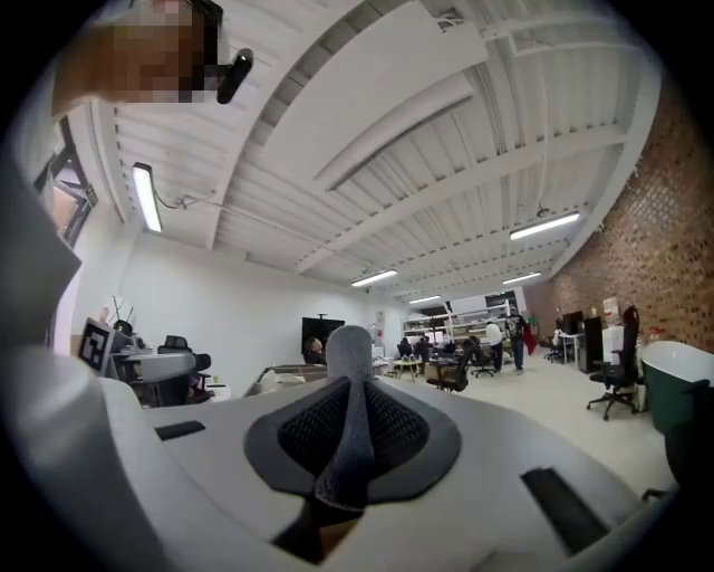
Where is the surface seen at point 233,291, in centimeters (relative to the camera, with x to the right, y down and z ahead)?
(-229.2, 5.5, 266.1)

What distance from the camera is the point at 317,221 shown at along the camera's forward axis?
2314 mm

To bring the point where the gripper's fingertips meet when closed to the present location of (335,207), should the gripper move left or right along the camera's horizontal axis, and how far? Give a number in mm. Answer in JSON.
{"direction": "left", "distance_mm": 302}

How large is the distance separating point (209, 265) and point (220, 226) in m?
0.811

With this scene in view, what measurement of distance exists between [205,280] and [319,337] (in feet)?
7.863

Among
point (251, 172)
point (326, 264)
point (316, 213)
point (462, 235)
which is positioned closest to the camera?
point (251, 172)

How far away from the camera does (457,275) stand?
4318 mm

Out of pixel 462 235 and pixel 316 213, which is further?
pixel 462 235

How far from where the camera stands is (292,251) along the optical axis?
3086 mm

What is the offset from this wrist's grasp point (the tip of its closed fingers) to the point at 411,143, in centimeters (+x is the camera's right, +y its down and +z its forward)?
(49.1, -139.2, 112.9)

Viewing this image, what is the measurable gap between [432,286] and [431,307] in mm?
1140

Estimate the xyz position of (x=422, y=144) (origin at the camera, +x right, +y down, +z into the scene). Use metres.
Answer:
(0.594, -1.344, 1.236)

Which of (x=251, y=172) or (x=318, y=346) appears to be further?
(x=318, y=346)

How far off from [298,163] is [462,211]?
2.251 metres

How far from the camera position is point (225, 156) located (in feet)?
3.746

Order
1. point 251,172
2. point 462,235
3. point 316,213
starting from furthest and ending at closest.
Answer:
point 462,235
point 316,213
point 251,172

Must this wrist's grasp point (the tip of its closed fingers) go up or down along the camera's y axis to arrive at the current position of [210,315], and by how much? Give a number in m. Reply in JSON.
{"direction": "down", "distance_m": 0.414}

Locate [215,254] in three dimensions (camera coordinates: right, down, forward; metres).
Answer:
(-2.613, -0.619, 2.493)

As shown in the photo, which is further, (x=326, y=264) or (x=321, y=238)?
(x=326, y=264)

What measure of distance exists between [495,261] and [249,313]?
5718 millimetres

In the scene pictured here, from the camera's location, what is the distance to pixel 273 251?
9.928 ft

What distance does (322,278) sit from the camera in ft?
14.528

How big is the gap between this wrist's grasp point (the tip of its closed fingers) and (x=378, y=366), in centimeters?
333.6

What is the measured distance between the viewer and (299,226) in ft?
7.808

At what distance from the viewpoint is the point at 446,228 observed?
254.1 centimetres

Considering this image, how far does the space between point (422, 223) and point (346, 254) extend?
5.113 ft

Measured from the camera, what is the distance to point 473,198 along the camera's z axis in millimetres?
1849
